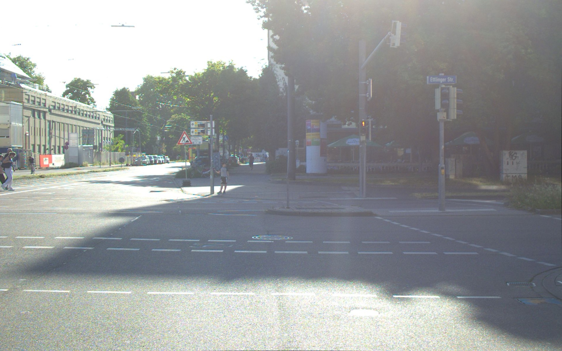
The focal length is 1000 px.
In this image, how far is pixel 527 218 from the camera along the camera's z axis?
2323cm

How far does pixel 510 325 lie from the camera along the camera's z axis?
9.73m

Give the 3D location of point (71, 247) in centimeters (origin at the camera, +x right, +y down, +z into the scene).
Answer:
(-345, 124, 1665)

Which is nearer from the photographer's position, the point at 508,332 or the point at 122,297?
the point at 508,332

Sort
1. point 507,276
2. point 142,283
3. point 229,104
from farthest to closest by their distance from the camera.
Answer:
point 229,104 > point 507,276 > point 142,283

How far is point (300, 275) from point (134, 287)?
2.55m

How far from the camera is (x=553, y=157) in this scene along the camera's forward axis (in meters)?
72.2

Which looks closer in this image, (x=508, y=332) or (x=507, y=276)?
(x=508, y=332)

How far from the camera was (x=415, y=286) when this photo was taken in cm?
1246

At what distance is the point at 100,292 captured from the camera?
11.5 metres

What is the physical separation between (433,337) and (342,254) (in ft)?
24.2

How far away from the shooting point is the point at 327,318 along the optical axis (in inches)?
386

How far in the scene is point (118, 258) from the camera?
1520cm

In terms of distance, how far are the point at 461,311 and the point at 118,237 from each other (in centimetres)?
940

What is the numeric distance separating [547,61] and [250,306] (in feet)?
112

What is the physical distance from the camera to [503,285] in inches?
499

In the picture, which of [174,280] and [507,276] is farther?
[507,276]

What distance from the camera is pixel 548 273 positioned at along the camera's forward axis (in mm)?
13890

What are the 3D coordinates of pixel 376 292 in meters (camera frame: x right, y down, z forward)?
(1.14, 1.41, 11.77)

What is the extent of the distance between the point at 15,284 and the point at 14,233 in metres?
7.51

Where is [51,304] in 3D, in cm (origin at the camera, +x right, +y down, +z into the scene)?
(-238, 137, 1047)

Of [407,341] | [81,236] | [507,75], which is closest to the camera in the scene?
[407,341]

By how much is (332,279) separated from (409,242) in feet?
18.3
